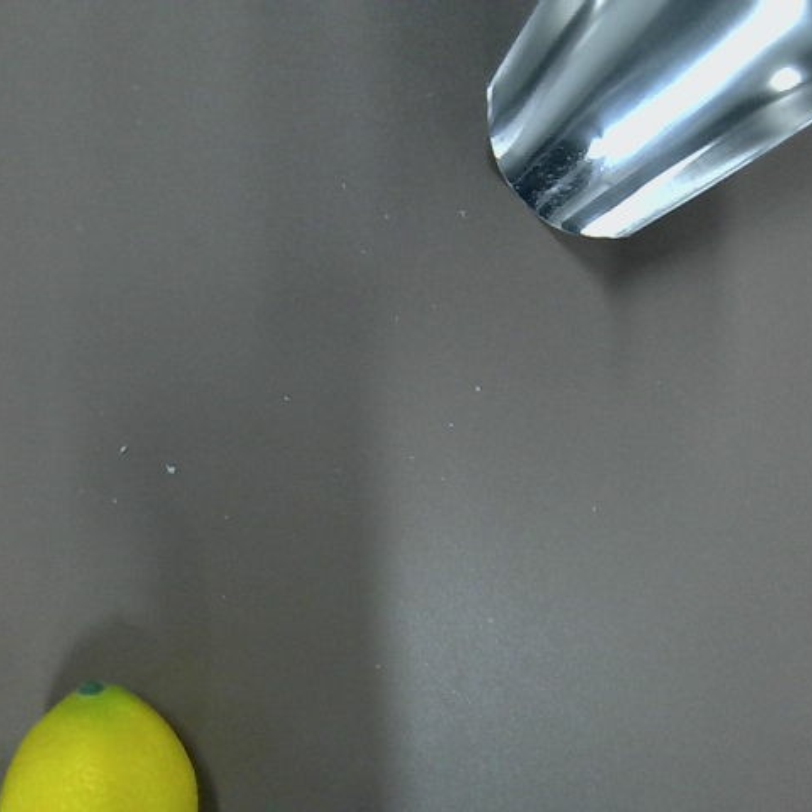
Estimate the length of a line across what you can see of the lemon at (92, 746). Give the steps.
Actual span ≈ 5.3 cm
Endpoints: (19, 746), (181, 746)
Apparent span = 181 − 19 = 162 px
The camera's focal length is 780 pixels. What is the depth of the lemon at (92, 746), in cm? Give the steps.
Distance from the camera = focal length × actual span ÷ apparent span = 780 × 5.3 ÷ 162 = 25.5 cm
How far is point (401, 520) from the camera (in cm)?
29.6
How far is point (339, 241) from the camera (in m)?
0.287
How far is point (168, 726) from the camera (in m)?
0.292
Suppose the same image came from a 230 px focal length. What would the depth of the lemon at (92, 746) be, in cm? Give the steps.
Distance from the camera = focal length × actual span ÷ apparent span = 230 × 5.3 ÷ 162 = 7.5 cm
